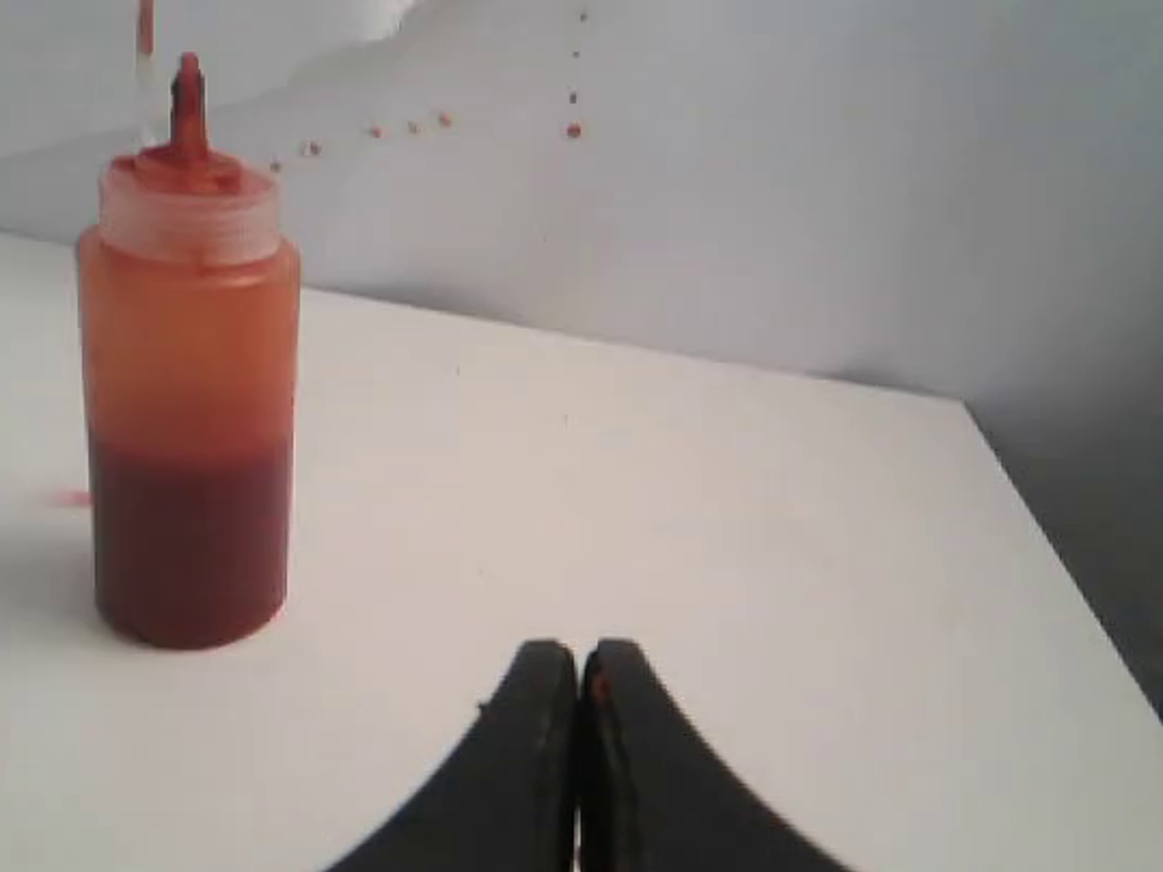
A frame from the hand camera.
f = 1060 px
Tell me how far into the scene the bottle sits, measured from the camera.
~32.7 cm
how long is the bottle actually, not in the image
~20.3 cm
